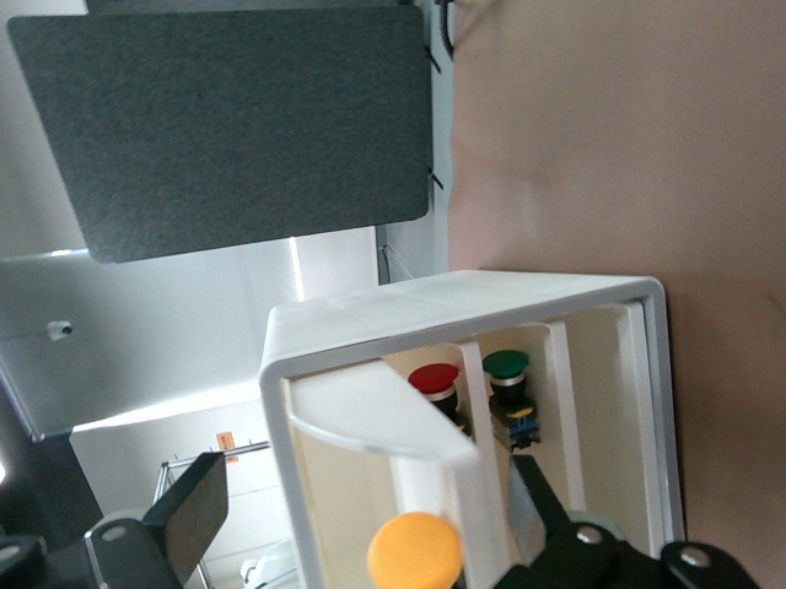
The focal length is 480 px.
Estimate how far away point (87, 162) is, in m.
2.284
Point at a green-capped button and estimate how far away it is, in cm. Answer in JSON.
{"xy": [506, 362], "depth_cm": 38.7}
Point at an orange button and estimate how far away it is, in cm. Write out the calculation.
Pixel: (415, 549)
Opposite edges: (369, 550), (461, 550)
Span in the image = 461 - 369 = 92 px
Actual span: about 4.1 cm
Distance from the camera = focal length * actual span / span in the image = 480 * 4.1 / 92 = 21.4 cm
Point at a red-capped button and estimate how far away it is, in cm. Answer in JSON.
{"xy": [432, 379], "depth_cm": 35.0}
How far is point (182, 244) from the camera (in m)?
2.586
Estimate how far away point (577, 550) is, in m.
0.099
